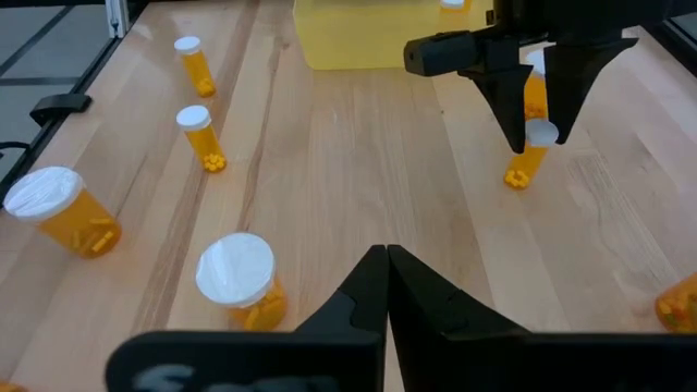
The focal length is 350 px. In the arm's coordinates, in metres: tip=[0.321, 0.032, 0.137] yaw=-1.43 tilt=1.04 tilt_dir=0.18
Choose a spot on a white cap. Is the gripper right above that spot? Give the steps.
White cap: pixel (47, 190)
Going straight down, the gripper lands at: (380, 370)
Error right in the image ≈ -0.227 m
Error up in the image ≈ 0.100 m
Image right, in the arm's axes = (cos(yaw), sin(yaw)) = (cos(-1.43), sin(-1.43)) = (0.140, -0.990)
Image up, in the arm's axes = (-sin(yaw), cos(yaw)) = (0.990, 0.140)
Move = error right × image right + error up × image up = -0.227 × (0.140, -0.990) + 0.100 × (0.990, 0.140) = (0.067, 0.239) m
New position = tip + move = (0.321, 0.032) + (0.067, 0.239) = (0.388, 0.271) m
Length of the move = √(0.067² + 0.239²) = 0.248 m
Lined up (within 0.02 m)? 0.248 ≥ 0.02, so no
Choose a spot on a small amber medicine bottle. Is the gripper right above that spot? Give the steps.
Small amber medicine bottle: pixel (187, 45)
Going straight down, the gripper lands at: (380, 370)
Error right in the image ≈ -0.186 m
Error up in the image ≈ 0.295 m
Image right, in the arm's axes = (cos(yaw), sin(yaw)) = (cos(-1.43), sin(-1.43)) = (0.140, -0.990)
Image up, in the arm's axes = (-sin(yaw), cos(yaw)) = (0.990, 0.140)
Move = error right × image right + error up × image up = -0.186 × (0.140, -0.990) + 0.295 × (0.990, 0.140) = (0.266, 0.225) m
New position = tip + move = (0.321, 0.032) + (0.266, 0.225) = (0.587, 0.257) m
Length of the move = √(0.266² + 0.225²) = 0.348 m
Lined up (within 0.02 m)? 0.348 ≥ 0.02, so no
